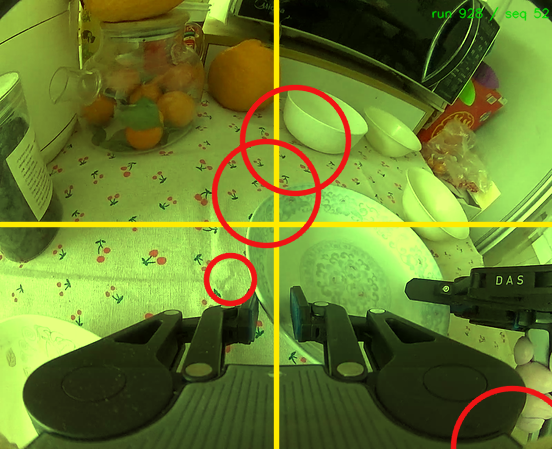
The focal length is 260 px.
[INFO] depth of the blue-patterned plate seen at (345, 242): 21 cm
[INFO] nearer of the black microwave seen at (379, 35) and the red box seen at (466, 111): the black microwave
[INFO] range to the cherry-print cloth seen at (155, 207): 18 cm
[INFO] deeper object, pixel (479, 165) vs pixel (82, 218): pixel (479, 165)
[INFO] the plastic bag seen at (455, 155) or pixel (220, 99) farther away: the plastic bag seen at (455, 155)
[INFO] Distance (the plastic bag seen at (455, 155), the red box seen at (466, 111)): 14 cm
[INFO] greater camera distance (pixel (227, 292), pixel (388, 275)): pixel (388, 275)
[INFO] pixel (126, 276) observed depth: 15 cm
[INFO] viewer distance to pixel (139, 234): 17 cm
